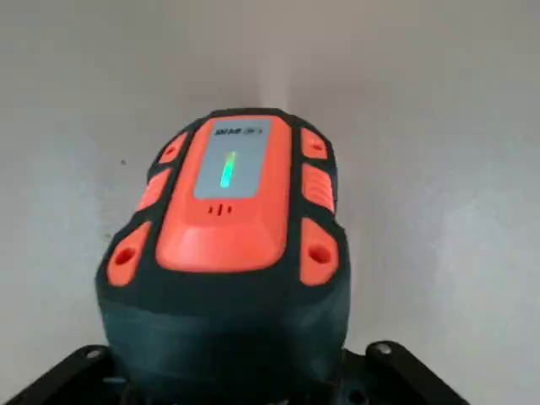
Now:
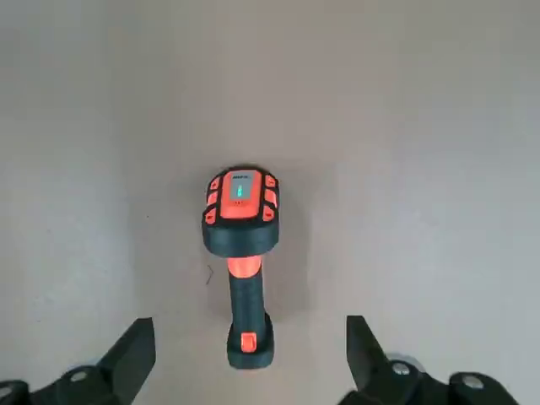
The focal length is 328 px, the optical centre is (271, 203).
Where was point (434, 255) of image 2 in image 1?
out of view
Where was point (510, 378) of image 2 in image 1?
out of view
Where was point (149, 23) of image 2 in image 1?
out of view
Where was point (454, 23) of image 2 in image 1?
out of view
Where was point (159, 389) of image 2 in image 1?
out of view
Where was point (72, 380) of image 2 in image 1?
on the gripper
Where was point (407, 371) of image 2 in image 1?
on the gripper
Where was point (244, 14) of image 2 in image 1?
out of view
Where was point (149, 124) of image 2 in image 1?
out of view
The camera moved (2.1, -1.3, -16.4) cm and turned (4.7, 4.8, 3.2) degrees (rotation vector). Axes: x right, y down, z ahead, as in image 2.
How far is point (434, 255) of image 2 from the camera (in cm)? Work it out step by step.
Match in image 1: out of view, so can't triangulate
Depth ≈ 37.0 cm
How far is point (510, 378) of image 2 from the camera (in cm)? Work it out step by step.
Match in image 1: out of view, so can't triangulate
Depth ≈ 40.4 cm
